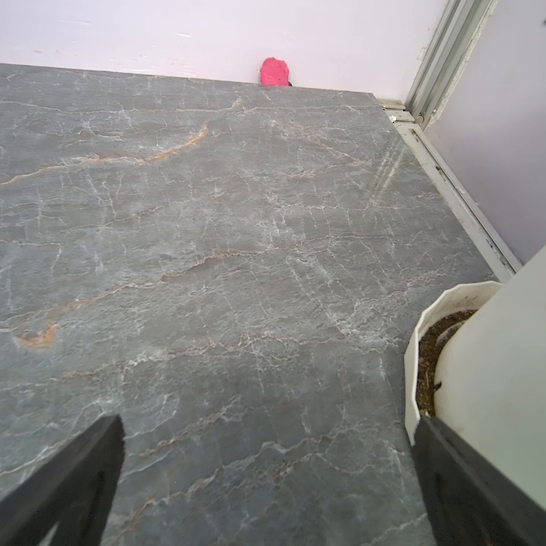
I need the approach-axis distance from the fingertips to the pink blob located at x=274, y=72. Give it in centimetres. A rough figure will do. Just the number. 38
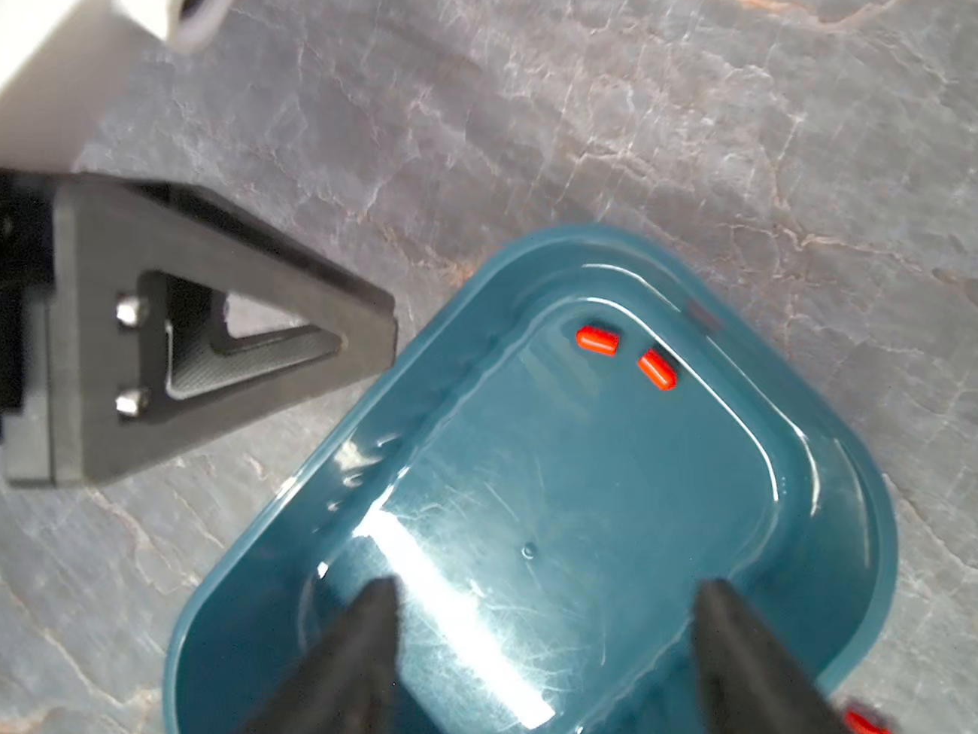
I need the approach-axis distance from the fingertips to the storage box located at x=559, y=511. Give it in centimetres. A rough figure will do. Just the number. 11
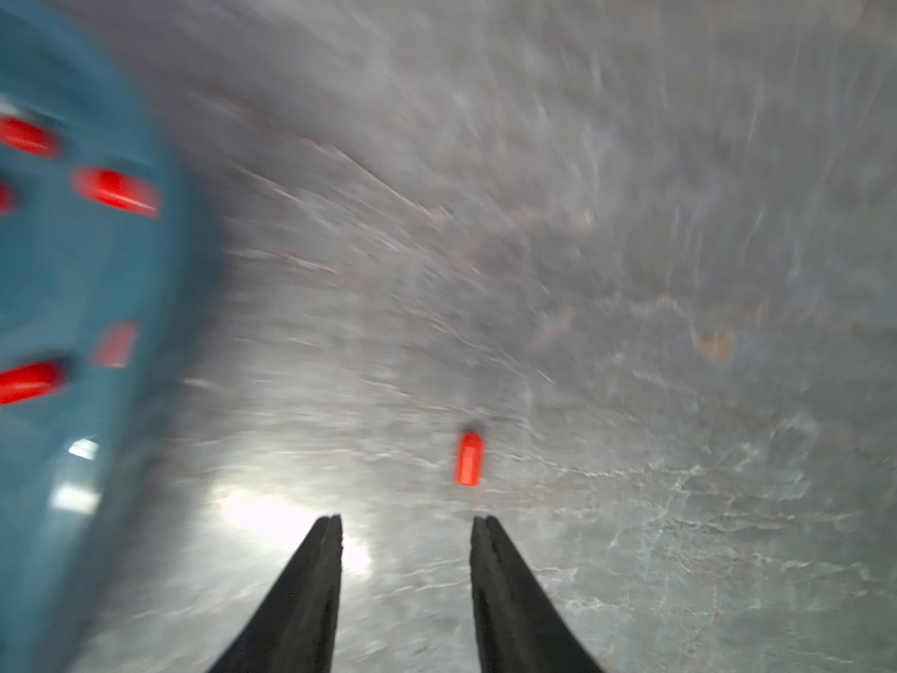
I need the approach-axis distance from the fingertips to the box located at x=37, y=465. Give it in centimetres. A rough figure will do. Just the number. 5
